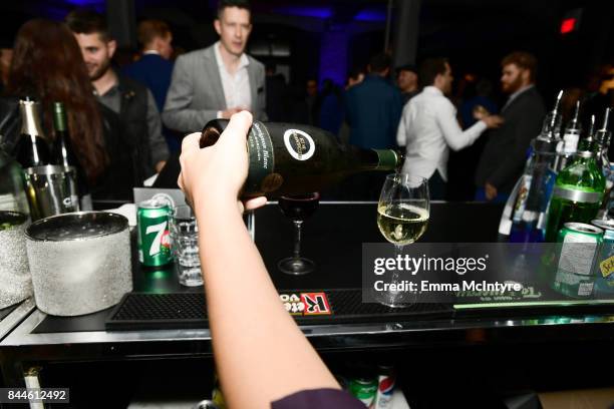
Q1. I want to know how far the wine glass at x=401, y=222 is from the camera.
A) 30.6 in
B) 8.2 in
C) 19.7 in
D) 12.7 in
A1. A

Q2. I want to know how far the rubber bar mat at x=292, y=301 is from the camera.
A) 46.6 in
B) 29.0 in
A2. B

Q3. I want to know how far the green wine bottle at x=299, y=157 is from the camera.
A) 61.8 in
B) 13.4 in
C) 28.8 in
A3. C

